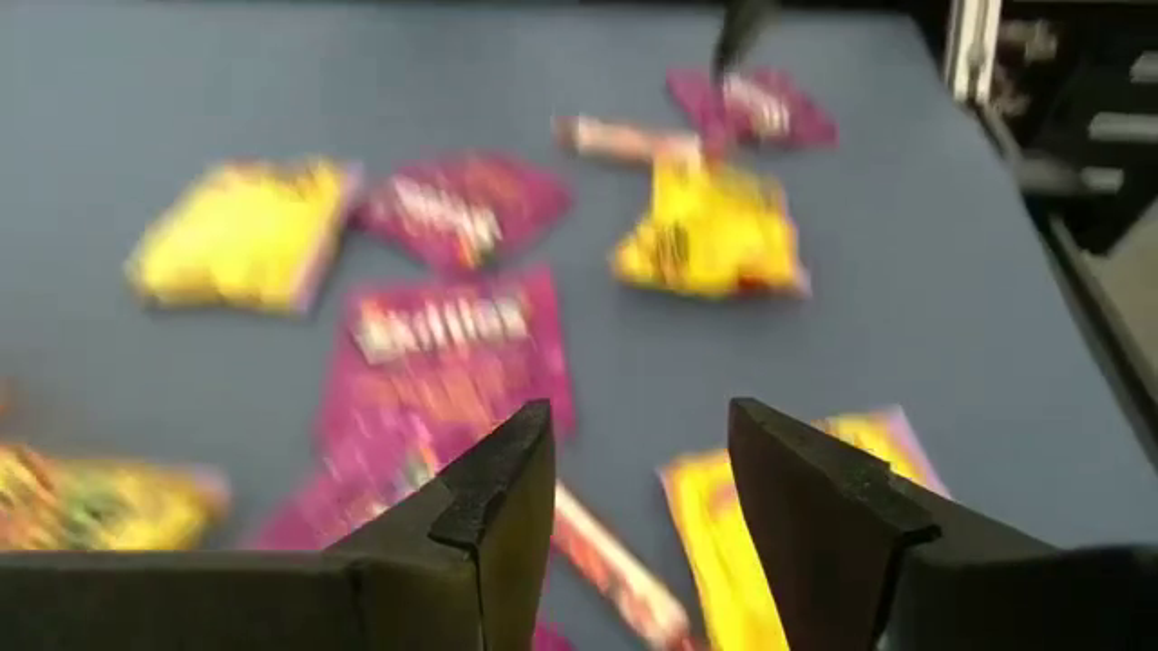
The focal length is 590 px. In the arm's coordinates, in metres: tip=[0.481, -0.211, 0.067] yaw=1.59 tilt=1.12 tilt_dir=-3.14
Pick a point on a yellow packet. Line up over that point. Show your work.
Yellow packet: at (239, 245)
Spot straight below the gripper: (615, 562)
Offset right in the picture ≈ -0.149 m
Offset up in the picture ≈ 0.127 m
Picture right, in the arm's axes = (cos(yaw), sin(yaw)) = (cos(1.59), sin(1.59)) = (-0.019, 1.000)
Picture up, in the arm's axes = (-sin(yaw), cos(yaw)) = (-1.000, -0.019)
Move = offset right × picture right + offset up × picture up = -0.149 × (-0.019, 1.000) + 0.127 × (-1.000, -0.019) = (-0.124, -0.151) m
Target = tip + move = (0.481, -0.211) + (-0.124, -0.151) = (0.357, -0.362) m
Length of the move = √((-0.124)² + (-0.151)²) = 0.195 m
Lined up already (within 0.02 m)? 0.195 ≥ 0.02, so no
